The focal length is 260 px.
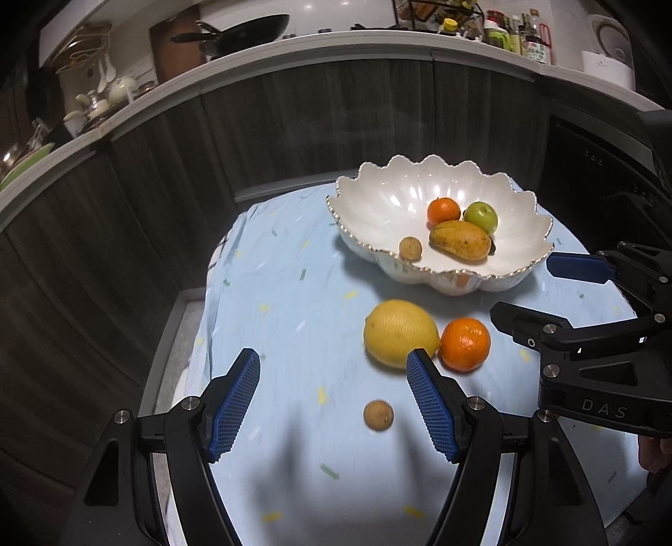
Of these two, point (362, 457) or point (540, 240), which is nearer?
point (362, 457)

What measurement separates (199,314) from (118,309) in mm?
385

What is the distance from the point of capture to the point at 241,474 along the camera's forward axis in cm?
15.1

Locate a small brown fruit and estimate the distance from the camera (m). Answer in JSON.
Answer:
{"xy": [409, 248], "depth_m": 0.279}

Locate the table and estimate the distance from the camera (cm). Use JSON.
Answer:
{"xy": [269, 302], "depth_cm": 27.4}

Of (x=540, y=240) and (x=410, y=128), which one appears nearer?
(x=540, y=240)

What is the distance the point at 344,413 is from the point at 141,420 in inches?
5.99

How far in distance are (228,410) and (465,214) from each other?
329 mm

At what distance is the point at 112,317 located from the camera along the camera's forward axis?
1.773 feet

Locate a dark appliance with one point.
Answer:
(596, 176)

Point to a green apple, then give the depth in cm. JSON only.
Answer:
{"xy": [481, 216], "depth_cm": 27.4}

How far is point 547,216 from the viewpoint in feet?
0.738

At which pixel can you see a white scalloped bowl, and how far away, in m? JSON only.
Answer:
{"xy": [365, 197], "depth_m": 0.352}

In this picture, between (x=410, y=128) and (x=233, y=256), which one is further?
(x=410, y=128)

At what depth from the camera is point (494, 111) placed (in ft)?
1.637

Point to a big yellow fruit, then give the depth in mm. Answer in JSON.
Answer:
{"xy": [399, 333], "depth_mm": 180}

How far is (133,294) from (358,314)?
0.776m

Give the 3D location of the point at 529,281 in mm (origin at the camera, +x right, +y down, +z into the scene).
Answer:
(239, -6, 247)

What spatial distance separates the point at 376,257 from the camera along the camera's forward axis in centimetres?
22.6

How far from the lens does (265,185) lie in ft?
2.188

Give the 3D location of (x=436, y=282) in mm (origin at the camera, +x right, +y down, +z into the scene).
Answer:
(89, -4, 210)

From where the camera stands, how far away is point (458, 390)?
0.081 metres

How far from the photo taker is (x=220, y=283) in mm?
297
